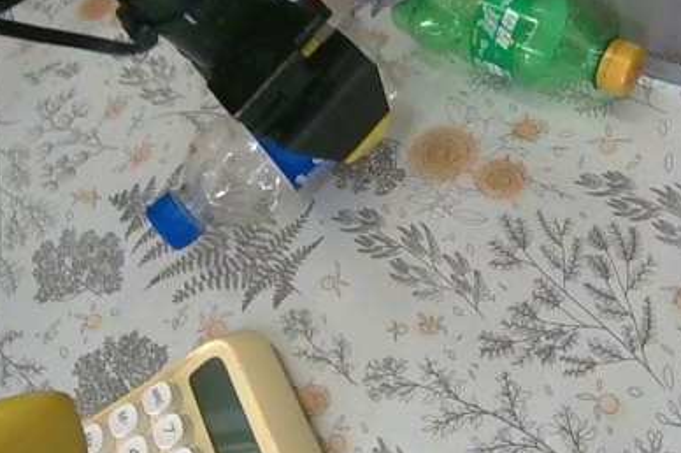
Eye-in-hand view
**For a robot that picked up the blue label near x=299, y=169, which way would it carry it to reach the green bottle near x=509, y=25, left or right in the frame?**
right

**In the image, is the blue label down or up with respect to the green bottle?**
down

